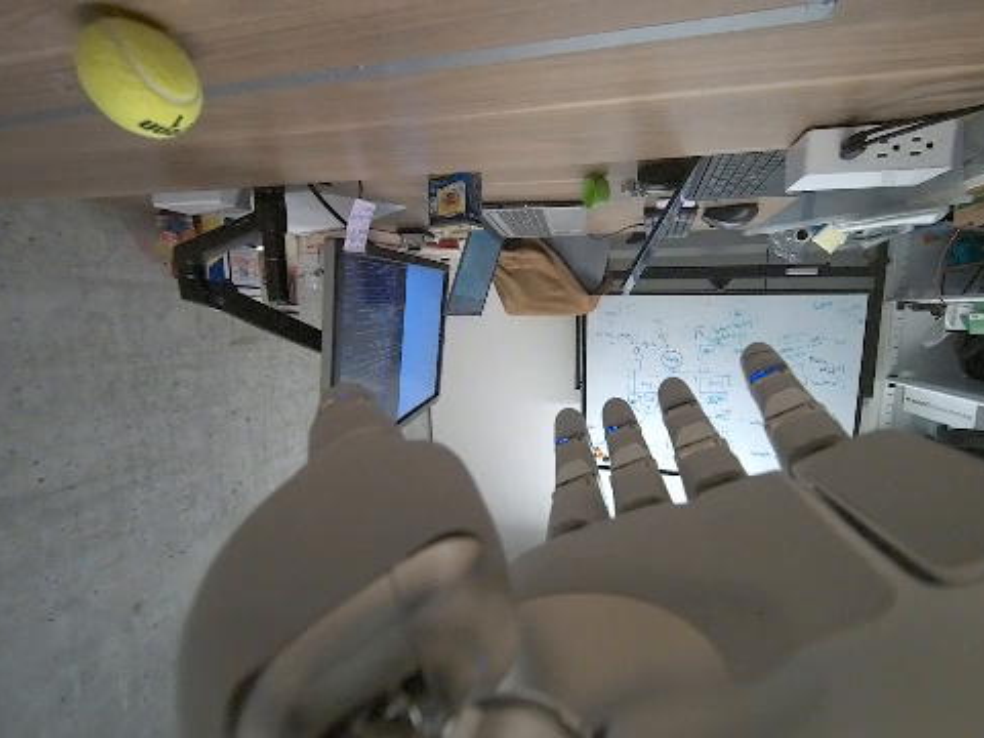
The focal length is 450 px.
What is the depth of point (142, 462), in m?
1.089
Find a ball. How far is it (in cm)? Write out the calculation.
Position in the image: (140, 74)
Opposite edges: (101, 111), (173, 39)
Apparent size = sqrt((173 - 101)^2 + (111 - 39)^2) = 102 px
Physical size: about 6.6 cm
Depth = focal length * physical size / apparent size = 450 * 6.6 / 102 = 29.1 cm
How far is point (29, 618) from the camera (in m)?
0.884
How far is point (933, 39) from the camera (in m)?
0.330
